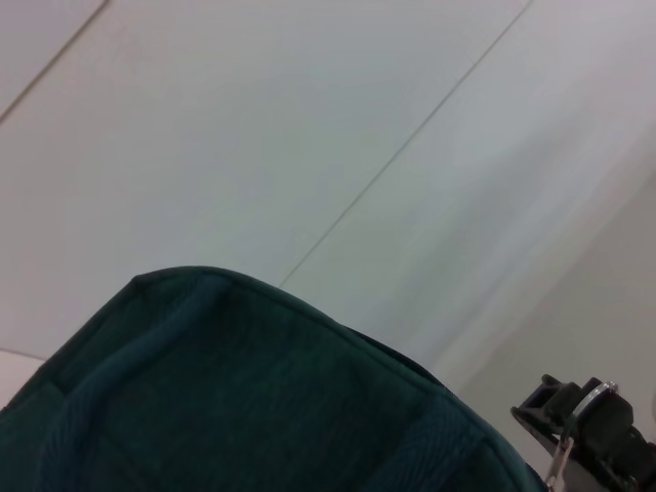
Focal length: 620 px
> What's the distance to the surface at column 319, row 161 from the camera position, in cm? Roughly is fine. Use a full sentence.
The z-distance from the camera to the surface at column 319, row 161 is 60 centimeters.
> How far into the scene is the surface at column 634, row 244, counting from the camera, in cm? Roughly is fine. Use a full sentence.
The surface at column 634, row 244 is at a depth of 169 centimeters.
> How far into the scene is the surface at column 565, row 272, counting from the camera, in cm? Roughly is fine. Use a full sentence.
Looking through the camera, the surface at column 565, row 272 is about 166 centimeters away.
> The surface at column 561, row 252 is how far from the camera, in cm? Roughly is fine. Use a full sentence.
The surface at column 561, row 252 is at a depth of 150 centimeters.
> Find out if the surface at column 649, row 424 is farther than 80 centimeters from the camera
Yes
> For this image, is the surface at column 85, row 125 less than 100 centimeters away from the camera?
Yes
